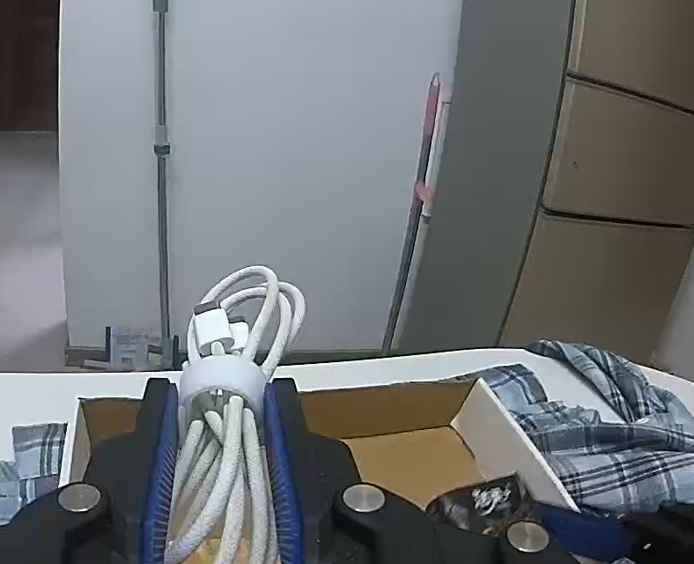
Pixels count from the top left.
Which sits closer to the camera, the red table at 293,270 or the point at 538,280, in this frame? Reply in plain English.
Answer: This photo doesn't show any red table.
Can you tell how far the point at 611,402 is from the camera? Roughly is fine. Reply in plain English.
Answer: About 41 centimetres from the camera.
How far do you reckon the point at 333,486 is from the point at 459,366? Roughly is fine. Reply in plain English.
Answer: Close to 36 centimetres.
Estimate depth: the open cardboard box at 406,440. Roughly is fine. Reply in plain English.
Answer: 33 centimetres.
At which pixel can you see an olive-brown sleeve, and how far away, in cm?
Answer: The camera can't see the olive-brown sleeve from here.
